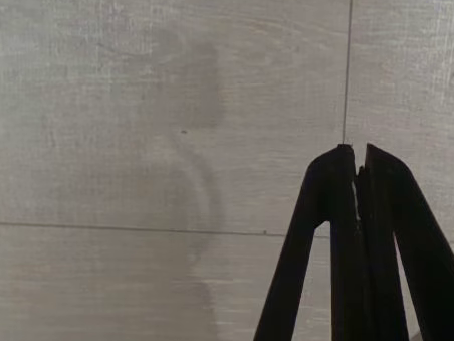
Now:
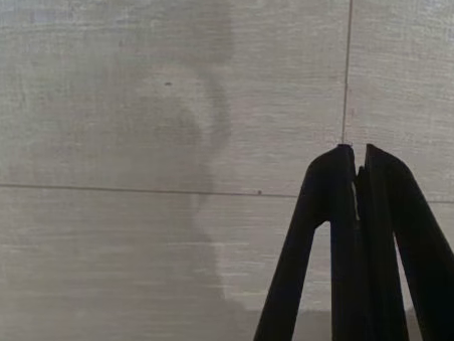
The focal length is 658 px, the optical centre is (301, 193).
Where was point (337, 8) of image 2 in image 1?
[335, 65]
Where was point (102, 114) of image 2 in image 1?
[124, 159]
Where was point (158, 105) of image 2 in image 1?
[174, 150]
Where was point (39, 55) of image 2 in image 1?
[70, 106]
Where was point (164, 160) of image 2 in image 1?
[178, 201]
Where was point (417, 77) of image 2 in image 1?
[407, 126]
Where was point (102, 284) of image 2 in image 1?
[116, 319]
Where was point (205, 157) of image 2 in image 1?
[216, 199]
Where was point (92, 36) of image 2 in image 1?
[118, 89]
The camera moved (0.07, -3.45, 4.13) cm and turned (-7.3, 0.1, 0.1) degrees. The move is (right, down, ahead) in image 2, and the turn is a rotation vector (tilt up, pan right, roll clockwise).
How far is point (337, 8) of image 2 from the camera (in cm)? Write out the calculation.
In image 1: (335, 65)
Lens distortion: small
Without the rotation = (335, 65) rotated by (7.3, -0.1, -0.1) degrees = (335, -25)
Shift in y = -25 - 8 = -33 px
Pixels from centre = -25 - 193 = -218 px
Depth = (focal length × move down - pixels from centre × move ahead) / shift = (658 × (-3.45) - (-218) × 4.13) / (-33) = (-2270.1 - (-900.34)) / (-33) = -1369.76 / (-33) = 41.5 cm
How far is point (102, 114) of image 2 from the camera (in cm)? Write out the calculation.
In image 1: (124, 159)
Lens distortion: small
Without the rotation = (124, 159) rotated by (7.3, -0.1, -0.1) degrees = (120, 74)
Shift in y = 74 - 114 = -40 px
Pixels from centre = 74 - 193 = -119 px
Depth = (focal length × move down - pixels from centre × move ahead) / shift = (658 × (-3.45) - (-119) × 4.13) / (-40) = (-2270.1 - (-491.47)) / (-40) = -1778.63 / (-40) = 44.5 cm
